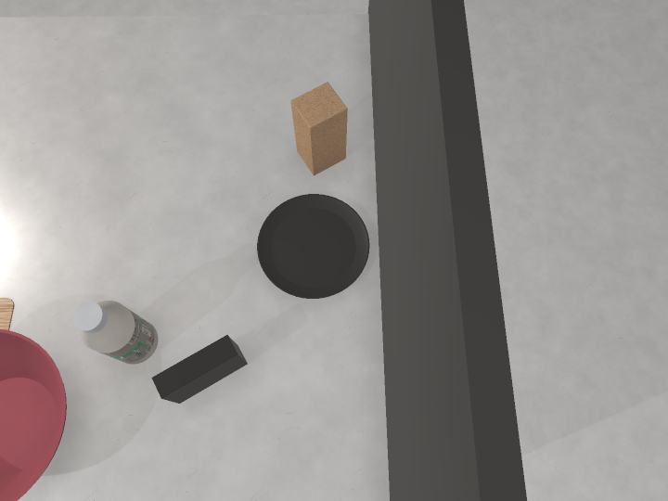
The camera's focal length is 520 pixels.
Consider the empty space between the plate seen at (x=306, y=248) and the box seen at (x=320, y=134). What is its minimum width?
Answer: around 0.033 metres
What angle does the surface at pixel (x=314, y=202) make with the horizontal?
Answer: around 24 deg
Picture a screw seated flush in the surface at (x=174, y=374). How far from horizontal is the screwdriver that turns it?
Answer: around 90 deg
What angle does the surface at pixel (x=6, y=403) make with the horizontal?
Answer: around 0 deg
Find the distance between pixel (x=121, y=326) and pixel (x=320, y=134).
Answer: around 0.321 metres
